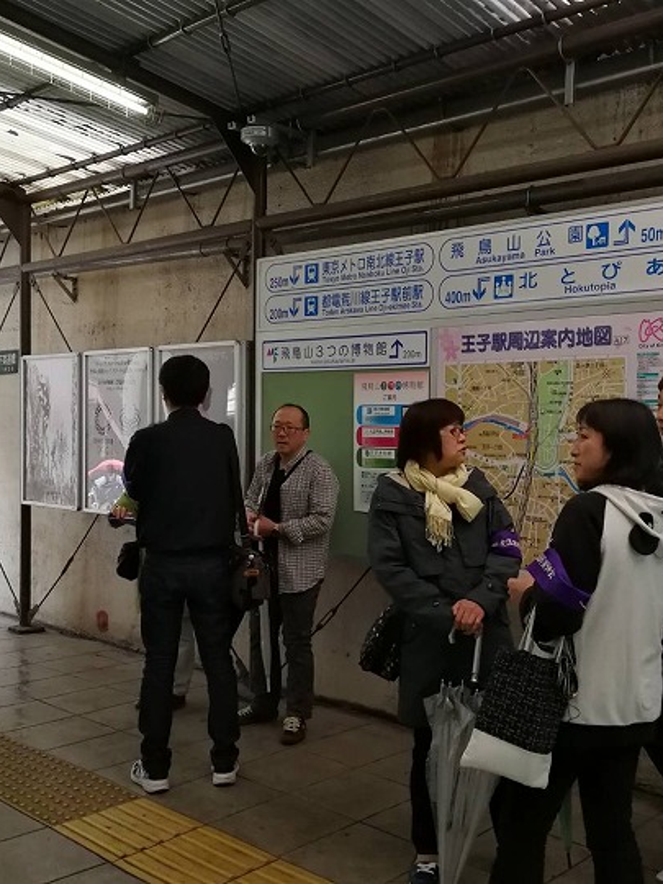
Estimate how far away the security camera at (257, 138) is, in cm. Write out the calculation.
Opposite edges: (239, 138), (279, 138)
True size: about 22.4 cm
Size in the image = 279 - 239 = 40 px
Focal length: about 880 px
Distance = focal length * true size / size in the image = 880 * 22.4 / 40 = 492.8 cm
